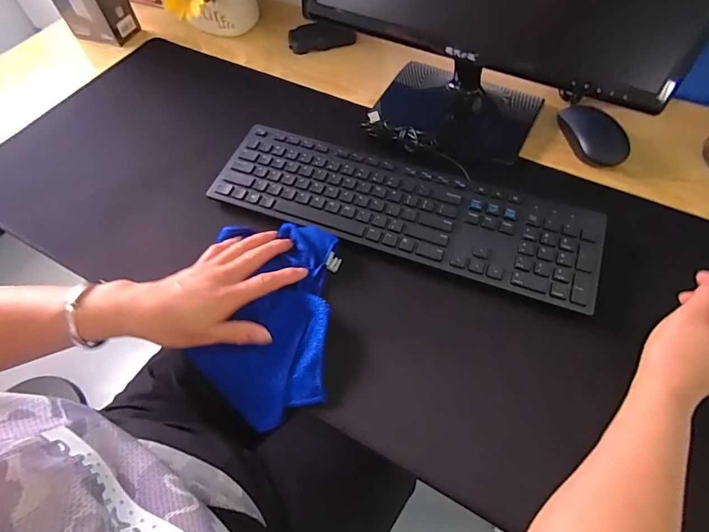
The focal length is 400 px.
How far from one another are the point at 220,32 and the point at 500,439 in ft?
2.413

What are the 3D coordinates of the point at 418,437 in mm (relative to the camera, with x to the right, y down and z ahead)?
(57, 153, 355)

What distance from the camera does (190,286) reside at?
37.2cm

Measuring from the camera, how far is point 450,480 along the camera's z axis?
0.332m

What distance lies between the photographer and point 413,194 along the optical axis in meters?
0.460

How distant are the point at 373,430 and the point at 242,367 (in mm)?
136

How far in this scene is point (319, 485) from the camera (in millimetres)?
498

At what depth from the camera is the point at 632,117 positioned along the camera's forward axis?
21.58 inches

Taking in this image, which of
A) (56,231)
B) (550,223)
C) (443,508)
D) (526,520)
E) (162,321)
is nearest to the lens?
(526,520)

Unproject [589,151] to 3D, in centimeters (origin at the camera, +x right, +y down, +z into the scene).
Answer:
(30.1, -14.7, 51.0)

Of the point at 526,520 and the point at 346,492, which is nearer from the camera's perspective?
the point at 526,520

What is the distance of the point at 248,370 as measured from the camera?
1.233 feet

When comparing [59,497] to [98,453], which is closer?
[59,497]

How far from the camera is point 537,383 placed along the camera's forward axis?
0.361m

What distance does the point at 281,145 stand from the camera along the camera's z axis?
0.507m

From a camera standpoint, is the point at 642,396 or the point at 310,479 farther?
the point at 310,479

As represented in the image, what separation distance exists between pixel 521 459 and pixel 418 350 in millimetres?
126

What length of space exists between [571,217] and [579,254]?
0.049 metres

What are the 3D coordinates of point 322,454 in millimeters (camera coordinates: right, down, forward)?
(-42, 252, 531)

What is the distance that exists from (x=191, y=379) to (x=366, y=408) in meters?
0.287

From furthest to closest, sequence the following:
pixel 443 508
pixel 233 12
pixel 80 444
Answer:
pixel 443 508, pixel 233 12, pixel 80 444

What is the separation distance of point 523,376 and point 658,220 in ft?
0.832

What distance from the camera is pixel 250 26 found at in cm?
68.3
